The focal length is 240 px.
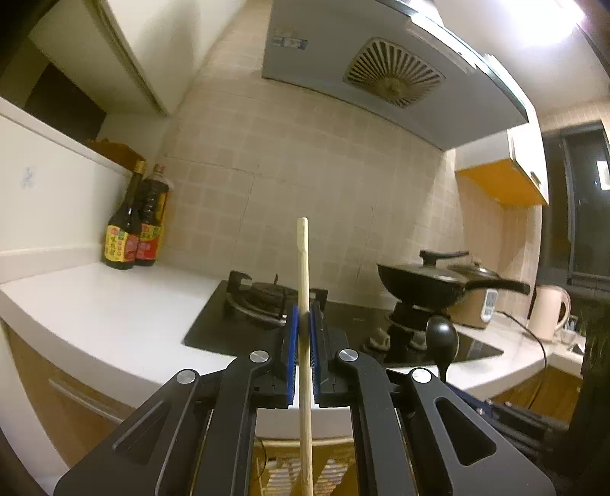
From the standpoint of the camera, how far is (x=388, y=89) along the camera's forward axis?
62.8 centimetres

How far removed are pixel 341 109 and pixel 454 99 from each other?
44.6 cm

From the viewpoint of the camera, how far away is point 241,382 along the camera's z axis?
0.205 ft

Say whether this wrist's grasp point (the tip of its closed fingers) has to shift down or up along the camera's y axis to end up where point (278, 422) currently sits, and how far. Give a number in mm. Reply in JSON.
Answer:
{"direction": "down", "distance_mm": 127}

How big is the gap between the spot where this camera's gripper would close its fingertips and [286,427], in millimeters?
145

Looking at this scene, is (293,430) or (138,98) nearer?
(293,430)

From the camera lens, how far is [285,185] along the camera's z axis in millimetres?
772

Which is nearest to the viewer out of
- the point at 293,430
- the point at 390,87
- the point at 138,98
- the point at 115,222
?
the point at 293,430

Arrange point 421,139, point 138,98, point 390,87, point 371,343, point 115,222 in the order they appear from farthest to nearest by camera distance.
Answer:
1. point 421,139
2. point 390,87
3. point 138,98
4. point 115,222
5. point 371,343

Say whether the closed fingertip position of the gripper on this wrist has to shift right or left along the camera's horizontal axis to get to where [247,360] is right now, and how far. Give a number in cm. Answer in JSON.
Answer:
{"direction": "left", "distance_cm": 2.0}

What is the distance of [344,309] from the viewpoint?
0.66 m

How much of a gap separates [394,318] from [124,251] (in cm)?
72.3

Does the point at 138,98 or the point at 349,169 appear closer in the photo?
the point at 138,98

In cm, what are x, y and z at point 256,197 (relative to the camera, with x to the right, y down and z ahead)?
(-16.3, -18.4, 75.4)

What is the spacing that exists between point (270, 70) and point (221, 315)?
0.84 m

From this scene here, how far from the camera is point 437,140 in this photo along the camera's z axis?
2.844 feet

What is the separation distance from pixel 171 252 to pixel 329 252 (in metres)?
0.55

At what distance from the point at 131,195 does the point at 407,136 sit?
3.434 feet

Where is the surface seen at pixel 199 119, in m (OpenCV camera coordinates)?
(-0.378, -0.479, 0.684)

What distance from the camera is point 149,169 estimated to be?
632 millimetres

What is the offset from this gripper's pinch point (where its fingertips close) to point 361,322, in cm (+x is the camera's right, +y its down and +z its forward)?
(14.2, 13.8, 42.9)

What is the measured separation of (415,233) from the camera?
90.3cm

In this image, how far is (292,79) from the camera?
721mm

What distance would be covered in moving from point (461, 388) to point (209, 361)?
36.5cm

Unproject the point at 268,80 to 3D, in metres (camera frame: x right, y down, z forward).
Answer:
(-0.144, -0.670, 0.725)

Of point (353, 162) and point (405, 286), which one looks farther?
point (353, 162)

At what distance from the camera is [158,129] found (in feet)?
2.07
